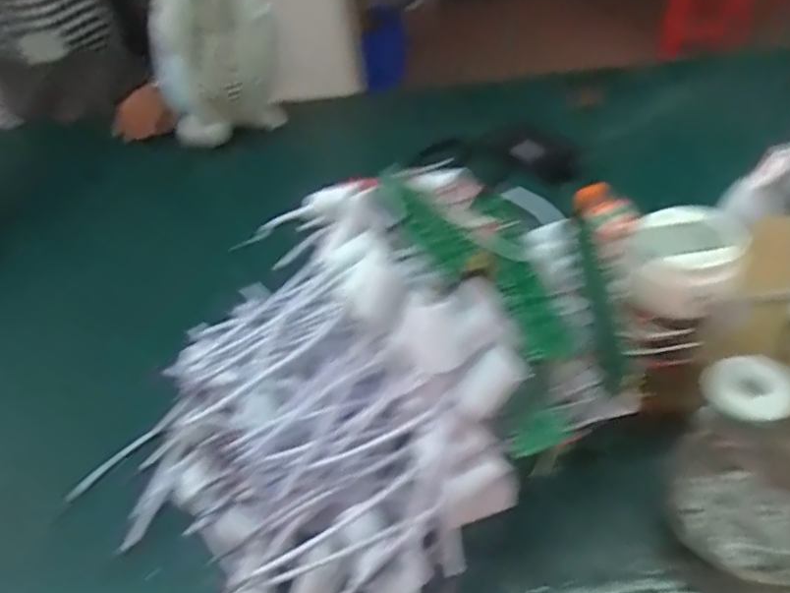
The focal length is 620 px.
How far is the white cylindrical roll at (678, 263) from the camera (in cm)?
47.7
